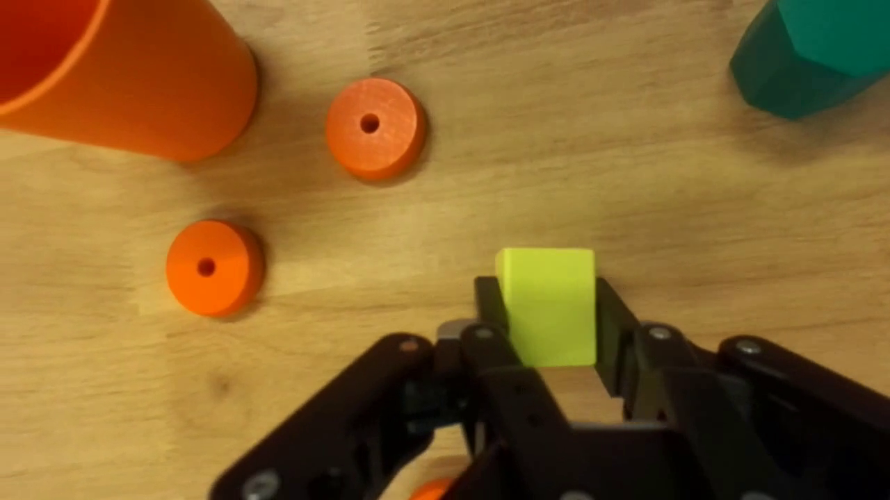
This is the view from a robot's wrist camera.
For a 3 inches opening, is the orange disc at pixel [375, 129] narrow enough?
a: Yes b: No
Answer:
a: Yes
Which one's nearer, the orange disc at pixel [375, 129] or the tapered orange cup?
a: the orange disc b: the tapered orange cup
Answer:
b: the tapered orange cup
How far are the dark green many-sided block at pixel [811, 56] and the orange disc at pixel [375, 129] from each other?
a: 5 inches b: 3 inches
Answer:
a: 5 inches
